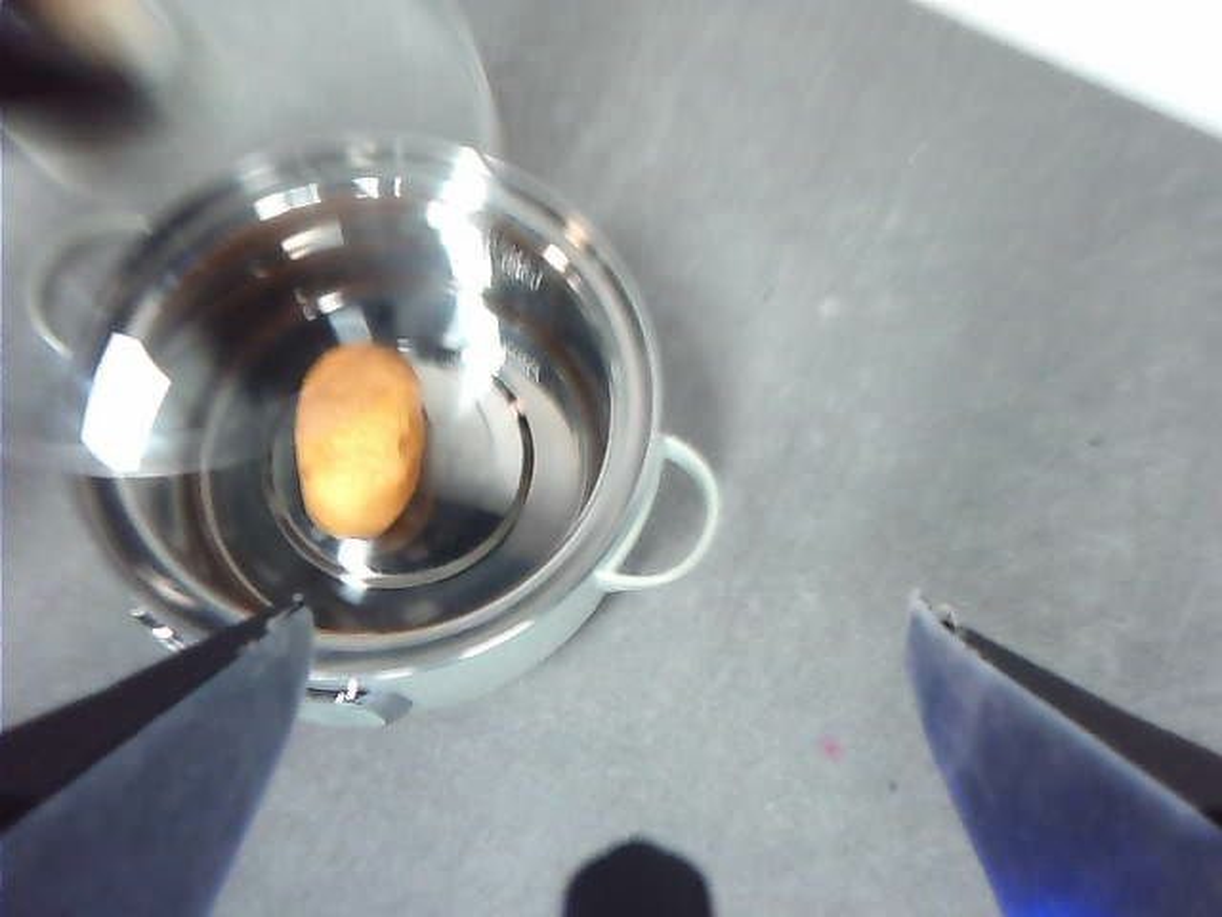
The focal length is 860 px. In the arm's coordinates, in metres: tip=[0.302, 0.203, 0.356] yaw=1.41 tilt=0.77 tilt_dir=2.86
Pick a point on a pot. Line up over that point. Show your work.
Pot: pixel (474, 455)
Going straight down, the gripper lands at: (540, 758)
Error right in the image ≈ -0.044 m
Error up in the image ≈ 0.155 m
Image right, in the arm's axes = (cos(yaw), sin(yaw)) = (cos(1.41), sin(1.41)) = (0.160, 0.987)
Image up, in the arm's axes = (-sin(yaw), cos(yaw)) = (-0.987, 0.160)
Move = error right × image right + error up × image up = -0.044 × (0.160, 0.987) + 0.155 × (-0.987, 0.160) = (-0.160, -0.019) m
Goal = tip + move = (0.302, 0.203) + (-0.160, -0.019) = (0.142, 0.184) m
Length of the move = √((-0.160)² + (-0.019)²) = 0.161 m
Lined up before moving (within 0.02 m)? 0.161 ≥ 0.02, so no
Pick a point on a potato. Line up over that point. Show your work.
Potato: pixel (359, 440)
Going straight down, the gripper lands at: (540, 758)
Error right in the image ≈ -0.089 m
Error up in the image ≈ 0.122 m
Image right, in the arm's axes = (cos(yaw), sin(yaw)) = (cos(1.41), sin(1.41)) = (0.160, 0.987)
Image up, in the arm's axes = (-sin(yaw), cos(yaw)) = (-0.987, 0.160)
Move = error right × image right + error up × image up = -0.089 × (0.160, 0.987) + 0.122 × (-0.987, 0.160) = (-0.135, -0.068) m
Goal = tip + move = (0.302, 0.203) + (-0.135, -0.068) = (0.167, 0.135) m
Length of the move = √((-0.135)² + (-0.068)²) = 0.151 m
Lined up before moving (within 0.02 m)? 0.151 ≥ 0.02, so no
